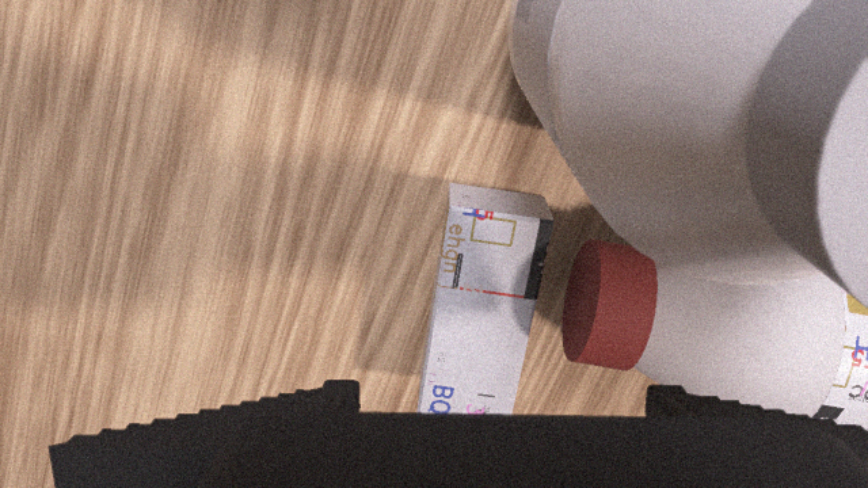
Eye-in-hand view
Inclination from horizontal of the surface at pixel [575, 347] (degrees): 89 degrees
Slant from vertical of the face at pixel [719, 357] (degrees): 68 degrees
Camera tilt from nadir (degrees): 21 degrees
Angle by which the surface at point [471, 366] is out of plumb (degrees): 90 degrees
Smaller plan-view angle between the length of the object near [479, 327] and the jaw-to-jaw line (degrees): 82 degrees
